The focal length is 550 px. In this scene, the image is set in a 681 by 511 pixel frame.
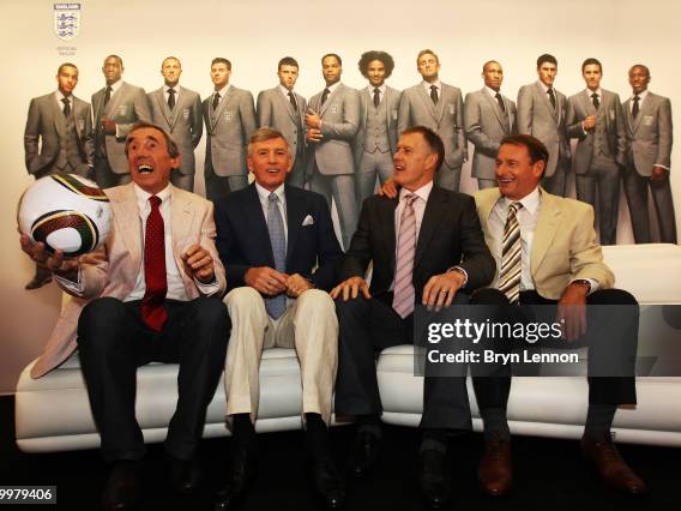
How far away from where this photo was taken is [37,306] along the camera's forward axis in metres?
3.57

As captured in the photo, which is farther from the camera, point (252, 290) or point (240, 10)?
point (240, 10)

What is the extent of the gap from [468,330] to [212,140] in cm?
229

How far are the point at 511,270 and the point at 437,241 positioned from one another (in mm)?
361

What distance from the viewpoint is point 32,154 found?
11.4ft

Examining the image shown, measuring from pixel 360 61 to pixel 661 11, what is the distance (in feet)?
6.79

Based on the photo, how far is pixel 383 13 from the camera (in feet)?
11.9

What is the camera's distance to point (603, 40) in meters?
3.72

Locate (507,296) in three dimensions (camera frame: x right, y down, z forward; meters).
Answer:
(0.73, 0.18, 2.40)

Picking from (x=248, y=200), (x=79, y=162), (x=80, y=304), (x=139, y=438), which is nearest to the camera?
(x=139, y=438)

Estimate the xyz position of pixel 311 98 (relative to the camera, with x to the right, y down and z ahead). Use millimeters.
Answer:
(-194, -1033, 3659)

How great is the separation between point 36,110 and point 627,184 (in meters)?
3.89

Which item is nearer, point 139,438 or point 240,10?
point 139,438

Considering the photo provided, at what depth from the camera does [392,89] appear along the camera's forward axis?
3.68m

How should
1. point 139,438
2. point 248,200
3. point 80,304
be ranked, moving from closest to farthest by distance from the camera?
point 139,438 < point 80,304 < point 248,200

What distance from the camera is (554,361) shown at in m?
2.15

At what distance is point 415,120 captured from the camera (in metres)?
3.67

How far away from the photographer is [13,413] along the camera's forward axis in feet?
10.1

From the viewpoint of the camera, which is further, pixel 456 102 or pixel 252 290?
pixel 456 102

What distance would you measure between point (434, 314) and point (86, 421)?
1409mm

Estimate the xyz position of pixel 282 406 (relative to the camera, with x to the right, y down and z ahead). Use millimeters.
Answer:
(-239, 618, 2279)

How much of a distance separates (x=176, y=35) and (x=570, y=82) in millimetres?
2624

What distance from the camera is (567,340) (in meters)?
2.14
